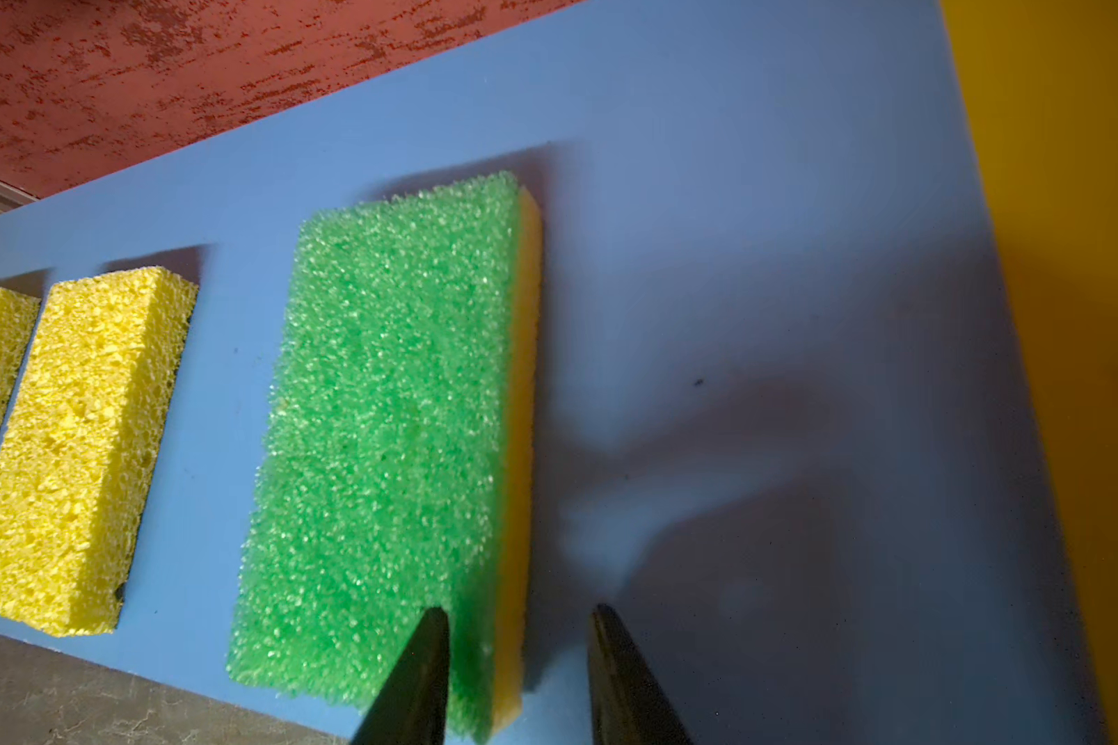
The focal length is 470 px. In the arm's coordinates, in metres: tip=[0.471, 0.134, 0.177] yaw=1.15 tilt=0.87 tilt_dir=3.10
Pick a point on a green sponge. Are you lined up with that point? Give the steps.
Green sponge: pixel (385, 426)
Spot straight below the gripper: (504, 636)
Gap right in the image ≈ -0.030 m
Gap up in the image ≈ 0.043 m
Image right, in the arm's axes = (cos(yaw), sin(yaw)) = (cos(1.15), sin(1.15)) = (0.408, 0.913)
Image up, in the arm's axes = (-sin(yaw), cos(yaw)) = (-0.913, 0.408)
Move = gap right · image right + gap up · image up = -0.030 · (0.408, 0.913) + 0.043 · (-0.913, 0.408) = (-0.051, -0.010) m
Goal = tip + move = (0.471, 0.134) + (-0.051, -0.010) = (0.420, 0.124) m
Length of the move = √((-0.051)² + (-0.010)²) = 0.052 m
Lined up (within 0.02 m)? 0.052 ≥ 0.02, so no
